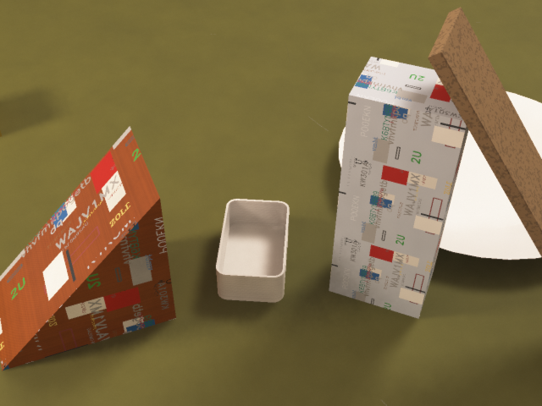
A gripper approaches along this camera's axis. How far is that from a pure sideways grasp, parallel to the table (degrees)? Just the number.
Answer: 42
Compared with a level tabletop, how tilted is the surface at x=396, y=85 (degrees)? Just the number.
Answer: 0
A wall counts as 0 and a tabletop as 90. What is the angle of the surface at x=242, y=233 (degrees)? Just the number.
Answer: 90
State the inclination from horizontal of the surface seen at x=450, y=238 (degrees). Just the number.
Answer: 20
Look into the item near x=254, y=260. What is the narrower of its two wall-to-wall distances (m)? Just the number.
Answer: 0.044
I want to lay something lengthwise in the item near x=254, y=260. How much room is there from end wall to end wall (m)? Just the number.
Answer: 0.074
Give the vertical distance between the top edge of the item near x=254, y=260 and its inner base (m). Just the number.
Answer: 0.025
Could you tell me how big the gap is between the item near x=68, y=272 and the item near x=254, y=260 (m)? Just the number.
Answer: 0.034
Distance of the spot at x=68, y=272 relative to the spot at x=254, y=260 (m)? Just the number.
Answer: 0.140
